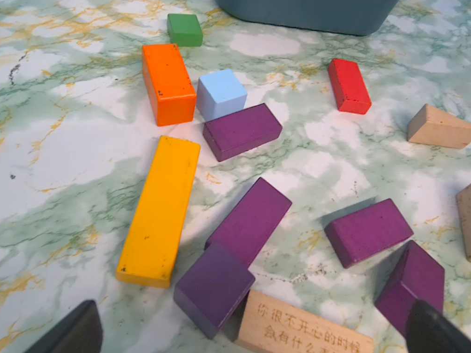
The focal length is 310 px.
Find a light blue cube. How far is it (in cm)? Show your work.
Position in the image: (221, 91)
Endpoints: (212, 73), (227, 114)
Apparent size = sqrt((227 - 212)^2 + (114 - 73)^2) = 44 px
Actual size: about 3.4 cm
Distance = focal length * actual size / apparent size = 310 * 3.4 / 44 = 24.0 cm
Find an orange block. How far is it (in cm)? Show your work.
Position in the image: (168, 83)
Endpoints: (159, 45), (179, 122)
Apparent size = sqrt((179 - 159)^2 + (122 - 45)^2) = 80 px
Actual size: about 6.4 cm
Distance = focal length * actual size / apparent size = 310 * 6.4 / 80 = 24.8 cm
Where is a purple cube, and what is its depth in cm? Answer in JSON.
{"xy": [373, 229], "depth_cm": 22.4}
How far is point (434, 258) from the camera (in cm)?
23.8
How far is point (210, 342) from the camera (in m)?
0.171
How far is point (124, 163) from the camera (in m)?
0.222
